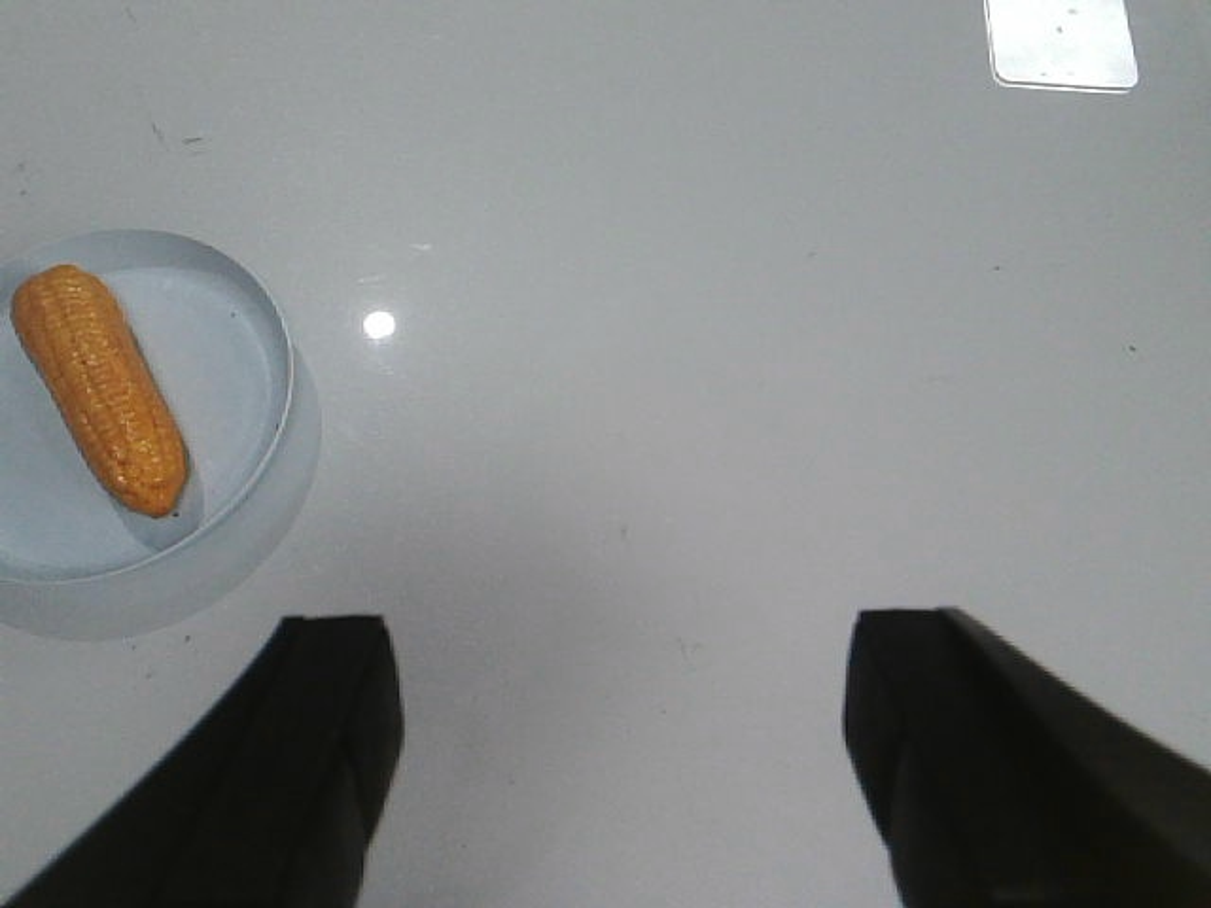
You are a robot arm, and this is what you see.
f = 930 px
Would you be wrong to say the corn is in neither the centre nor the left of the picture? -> yes
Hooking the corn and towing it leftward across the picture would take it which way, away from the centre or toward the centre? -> away from the centre
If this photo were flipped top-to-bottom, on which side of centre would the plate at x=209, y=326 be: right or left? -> left
